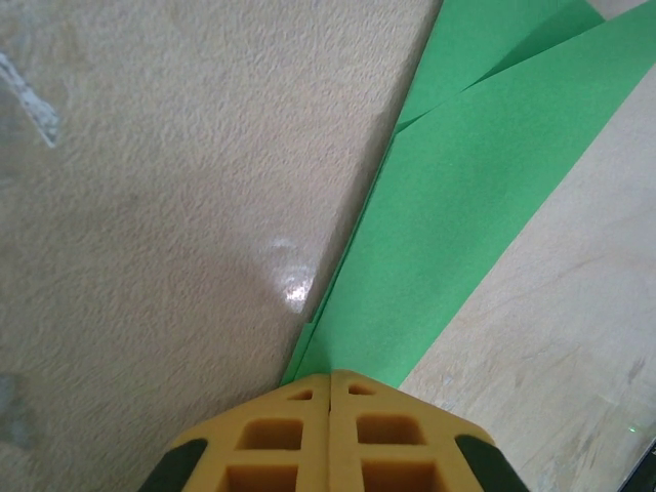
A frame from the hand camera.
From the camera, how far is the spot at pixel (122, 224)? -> 6.1 cm
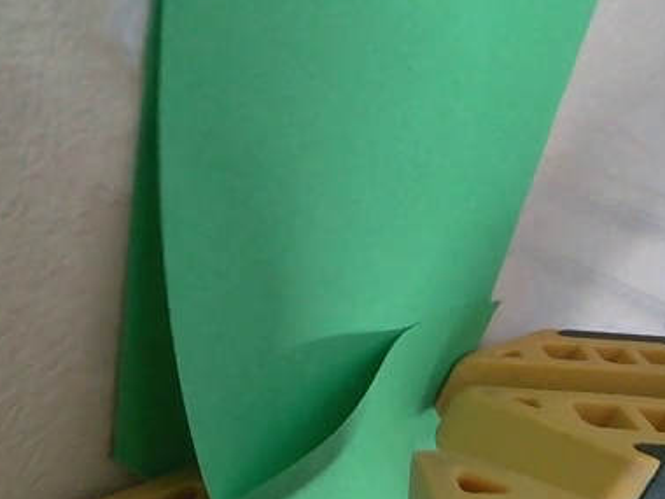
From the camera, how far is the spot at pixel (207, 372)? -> 8.7 cm
